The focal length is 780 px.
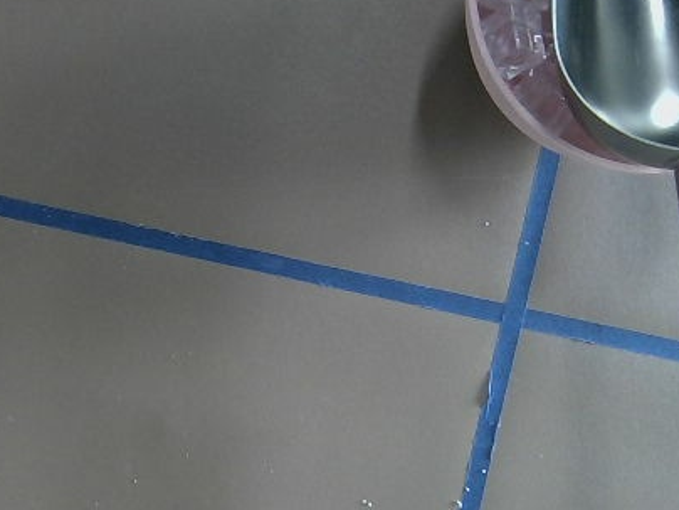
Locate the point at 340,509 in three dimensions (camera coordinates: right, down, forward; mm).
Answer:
(0, 124, 376)

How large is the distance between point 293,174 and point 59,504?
19.8 cm

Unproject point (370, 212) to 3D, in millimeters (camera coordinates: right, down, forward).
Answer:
(15, -20, 381)

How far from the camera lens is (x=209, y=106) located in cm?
37.8

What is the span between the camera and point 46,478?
1.204 ft

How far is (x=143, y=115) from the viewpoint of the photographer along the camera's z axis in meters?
0.375

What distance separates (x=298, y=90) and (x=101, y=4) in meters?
0.104

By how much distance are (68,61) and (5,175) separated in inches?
2.50

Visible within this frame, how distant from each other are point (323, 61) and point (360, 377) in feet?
0.506

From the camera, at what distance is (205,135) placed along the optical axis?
37.7cm

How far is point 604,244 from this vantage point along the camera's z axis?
388 mm

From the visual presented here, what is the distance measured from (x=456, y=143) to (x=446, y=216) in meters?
0.035

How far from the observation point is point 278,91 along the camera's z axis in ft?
1.247

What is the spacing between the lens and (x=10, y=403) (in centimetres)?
36.7

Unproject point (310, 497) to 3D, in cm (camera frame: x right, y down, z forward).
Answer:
(-1.4, 11.8, 37.5)

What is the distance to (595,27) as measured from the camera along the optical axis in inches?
12.06

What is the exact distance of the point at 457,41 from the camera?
0.387 metres

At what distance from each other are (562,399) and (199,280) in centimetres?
18.6
